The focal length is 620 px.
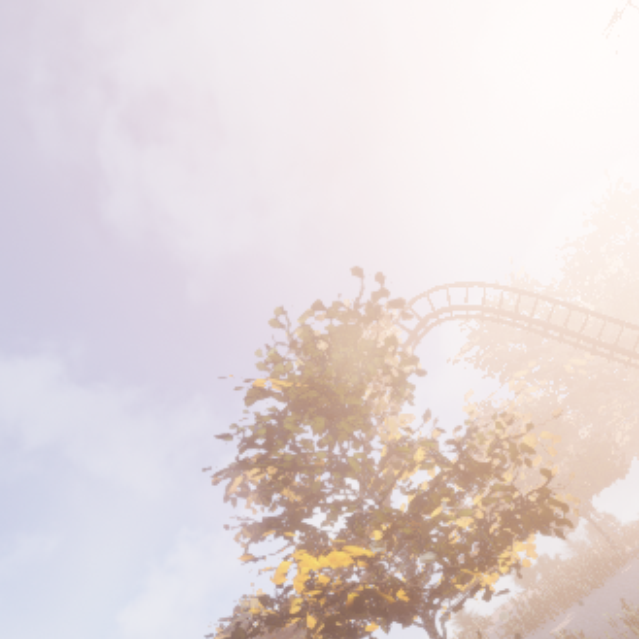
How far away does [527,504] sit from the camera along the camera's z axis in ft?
55.3

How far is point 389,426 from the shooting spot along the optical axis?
20226 millimetres

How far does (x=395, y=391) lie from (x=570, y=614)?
26.9 metres

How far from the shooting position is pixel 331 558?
595 inches

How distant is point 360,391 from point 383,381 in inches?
107

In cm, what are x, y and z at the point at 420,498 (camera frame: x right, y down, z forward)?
(280, 511, 1675)

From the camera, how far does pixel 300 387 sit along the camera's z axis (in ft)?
58.6

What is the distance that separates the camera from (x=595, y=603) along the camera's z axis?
116ft

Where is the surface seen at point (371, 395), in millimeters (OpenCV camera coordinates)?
(1697, 2694, 20274)

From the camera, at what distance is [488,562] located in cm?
1658

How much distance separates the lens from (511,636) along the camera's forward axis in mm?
42115

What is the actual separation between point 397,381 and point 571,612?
87.9 feet

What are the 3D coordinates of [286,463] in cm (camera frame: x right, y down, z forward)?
(-102, 452, 1835)

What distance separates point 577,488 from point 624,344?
40.4 ft

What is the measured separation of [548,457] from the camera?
1877 inches

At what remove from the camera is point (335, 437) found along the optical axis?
60.8 ft

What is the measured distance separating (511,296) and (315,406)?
47817mm
